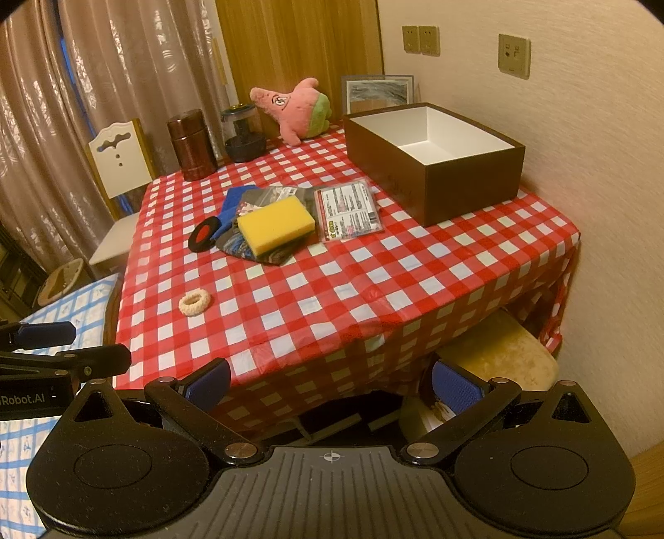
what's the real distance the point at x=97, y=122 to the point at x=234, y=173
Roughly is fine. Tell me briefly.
About 125 centimetres apart.
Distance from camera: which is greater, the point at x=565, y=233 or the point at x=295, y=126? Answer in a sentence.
The point at x=295, y=126 sits farther back.
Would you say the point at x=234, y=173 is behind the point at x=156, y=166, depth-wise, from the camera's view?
No.
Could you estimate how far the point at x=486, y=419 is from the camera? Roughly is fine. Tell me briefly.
Roughly 7 centimetres from the viewpoint.
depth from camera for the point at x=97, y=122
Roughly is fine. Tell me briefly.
Close to 115 centimetres.
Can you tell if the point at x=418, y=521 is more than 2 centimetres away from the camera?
Yes.
